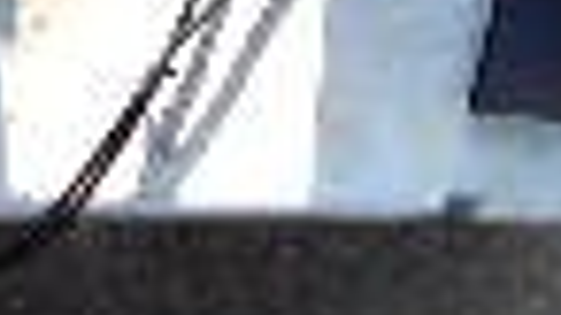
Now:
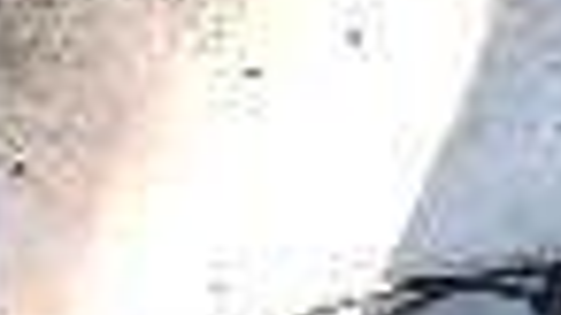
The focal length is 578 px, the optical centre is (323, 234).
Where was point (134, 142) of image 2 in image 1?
out of view
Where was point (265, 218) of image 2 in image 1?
out of view
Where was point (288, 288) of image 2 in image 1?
out of view
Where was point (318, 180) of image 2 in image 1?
out of view
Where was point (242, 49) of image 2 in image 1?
out of view
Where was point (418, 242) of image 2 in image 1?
out of view
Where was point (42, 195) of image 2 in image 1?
out of view
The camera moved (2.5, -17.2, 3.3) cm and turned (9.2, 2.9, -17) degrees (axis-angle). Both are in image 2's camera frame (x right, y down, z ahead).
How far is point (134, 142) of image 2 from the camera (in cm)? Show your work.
Same point in image 1: out of view, so can't triangulate
Depth by eye ≈ 18.3 cm
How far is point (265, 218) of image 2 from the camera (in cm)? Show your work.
Same point in image 1: out of view, so can't triangulate
Depth by eye ≈ 21.4 cm
